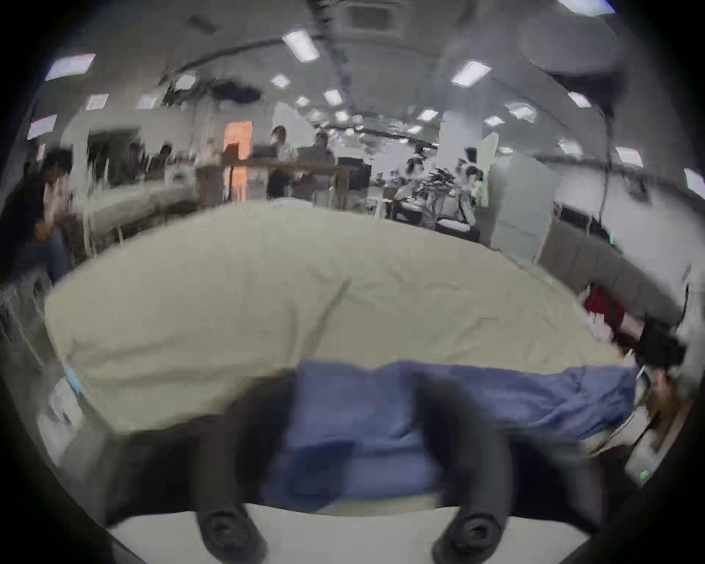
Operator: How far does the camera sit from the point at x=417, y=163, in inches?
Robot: Roughly 125.3 in.
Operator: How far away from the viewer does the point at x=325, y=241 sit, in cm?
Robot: The point at x=325, y=241 sits about 60.4 cm away.
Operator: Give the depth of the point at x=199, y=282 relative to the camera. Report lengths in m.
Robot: About 0.315 m from the camera.
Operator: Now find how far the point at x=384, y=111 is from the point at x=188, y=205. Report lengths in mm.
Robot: The distance is about 8102 mm.
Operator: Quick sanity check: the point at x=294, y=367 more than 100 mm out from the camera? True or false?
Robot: True
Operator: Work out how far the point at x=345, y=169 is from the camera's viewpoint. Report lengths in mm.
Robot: 1663 mm or so.
